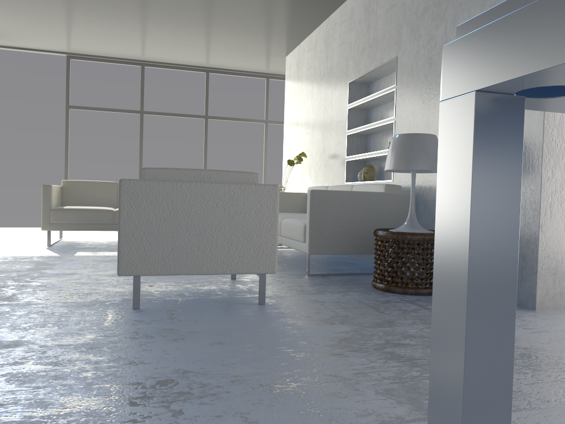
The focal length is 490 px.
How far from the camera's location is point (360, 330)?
1980 mm

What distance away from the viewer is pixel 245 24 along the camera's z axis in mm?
5583

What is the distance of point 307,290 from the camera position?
2817 millimetres

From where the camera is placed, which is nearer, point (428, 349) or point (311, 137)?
point (428, 349)

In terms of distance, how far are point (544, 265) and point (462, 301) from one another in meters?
1.93

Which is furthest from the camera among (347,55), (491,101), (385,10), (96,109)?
(96,109)

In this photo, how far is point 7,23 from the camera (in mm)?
5798

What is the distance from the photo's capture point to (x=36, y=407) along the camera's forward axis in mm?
1197

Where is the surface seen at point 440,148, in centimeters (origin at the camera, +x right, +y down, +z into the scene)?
(29, -12, 91)

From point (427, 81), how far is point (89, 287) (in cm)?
259

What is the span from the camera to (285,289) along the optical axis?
9.34 feet

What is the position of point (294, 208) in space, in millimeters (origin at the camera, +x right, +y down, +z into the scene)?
(130, -38, 5127)

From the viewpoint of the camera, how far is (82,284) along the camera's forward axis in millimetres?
2818

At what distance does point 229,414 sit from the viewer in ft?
3.89

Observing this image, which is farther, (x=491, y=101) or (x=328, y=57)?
(x=328, y=57)

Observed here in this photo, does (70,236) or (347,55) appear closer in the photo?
(347,55)

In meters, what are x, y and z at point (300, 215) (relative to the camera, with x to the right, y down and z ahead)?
(0.17, 0.03, 4.59)

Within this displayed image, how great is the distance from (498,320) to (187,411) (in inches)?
30.0

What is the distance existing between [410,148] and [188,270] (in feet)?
4.73

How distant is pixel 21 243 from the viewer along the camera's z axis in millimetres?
4904

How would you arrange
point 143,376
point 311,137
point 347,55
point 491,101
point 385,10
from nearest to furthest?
point 491,101, point 143,376, point 385,10, point 347,55, point 311,137

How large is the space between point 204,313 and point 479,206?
1604 mm

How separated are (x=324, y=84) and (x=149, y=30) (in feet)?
7.47
